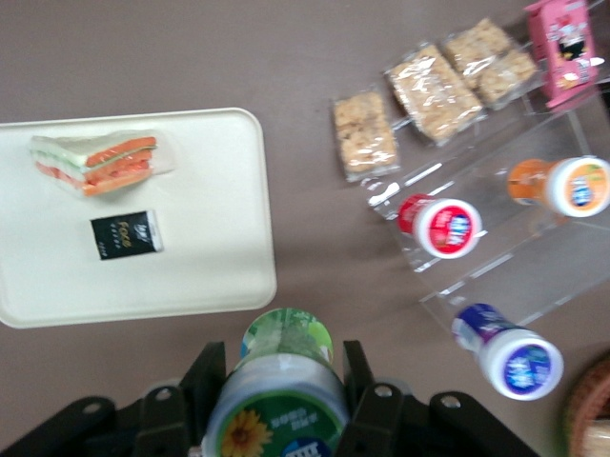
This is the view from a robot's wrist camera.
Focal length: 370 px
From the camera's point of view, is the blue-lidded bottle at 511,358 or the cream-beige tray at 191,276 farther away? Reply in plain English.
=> Of the cream-beige tray at 191,276 and the blue-lidded bottle at 511,358, the more distant from the viewpoint is the cream-beige tray.
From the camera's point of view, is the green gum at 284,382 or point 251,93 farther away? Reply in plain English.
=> Of point 251,93 and the green gum at 284,382, the more distant from the viewpoint is point 251,93.
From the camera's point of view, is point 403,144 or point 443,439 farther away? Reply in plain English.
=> Of point 443,439 and point 403,144, the more distant from the viewpoint is point 403,144.
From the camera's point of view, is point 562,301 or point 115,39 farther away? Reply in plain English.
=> Of point 115,39 and point 562,301, the more distant from the viewpoint is point 562,301.
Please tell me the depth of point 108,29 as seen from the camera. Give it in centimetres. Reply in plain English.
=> The image puts point 108,29 at a depth of 44.7 centimeters.
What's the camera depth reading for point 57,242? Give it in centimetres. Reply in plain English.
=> Point 57,242 appears at a camera distance of 48.7 centimeters.
